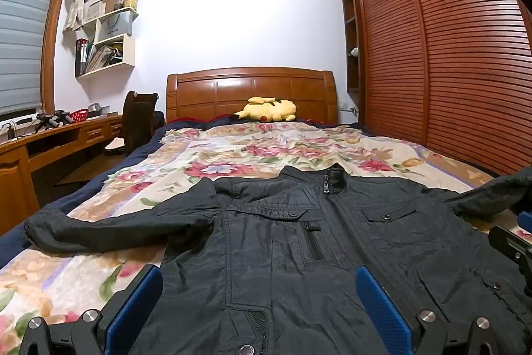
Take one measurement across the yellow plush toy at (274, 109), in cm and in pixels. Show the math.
Physical span ≈ 37.7 cm
Opposite edges: (243, 109), (296, 110)
Span in the image = √((296 - 243)² + (110 - 109)²) = 53 px
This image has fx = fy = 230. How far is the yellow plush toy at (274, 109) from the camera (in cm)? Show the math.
Distance from the camera = focal length · physical span / span in the image = 230 · 37.7 / 53 = 163.6 cm
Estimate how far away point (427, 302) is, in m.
0.185
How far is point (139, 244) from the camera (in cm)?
30.3
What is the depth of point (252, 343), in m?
0.166
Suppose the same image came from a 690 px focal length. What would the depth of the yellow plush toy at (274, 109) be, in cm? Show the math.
Distance from the camera = focal length · physical span / span in the image = 690 · 37.7 / 53 = 490.8 cm
